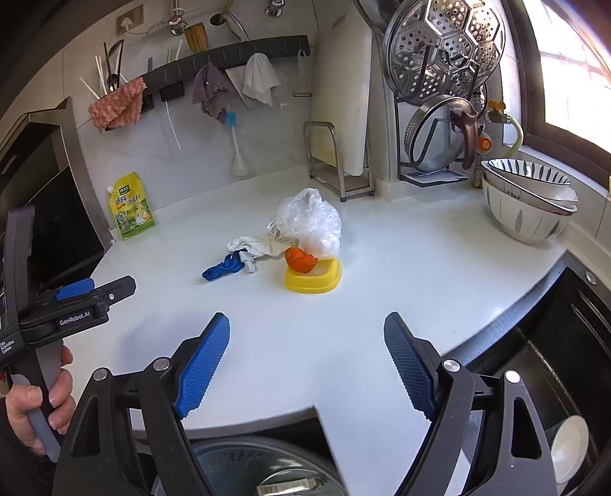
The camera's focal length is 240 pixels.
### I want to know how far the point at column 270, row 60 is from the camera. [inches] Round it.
17 in.

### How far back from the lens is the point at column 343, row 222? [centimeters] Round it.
41 cm.

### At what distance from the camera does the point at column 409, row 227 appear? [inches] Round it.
15 in.

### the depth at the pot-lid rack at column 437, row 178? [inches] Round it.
16 in.

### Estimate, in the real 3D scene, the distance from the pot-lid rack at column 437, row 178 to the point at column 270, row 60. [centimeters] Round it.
48 cm.

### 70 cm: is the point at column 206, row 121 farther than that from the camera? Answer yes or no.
No.

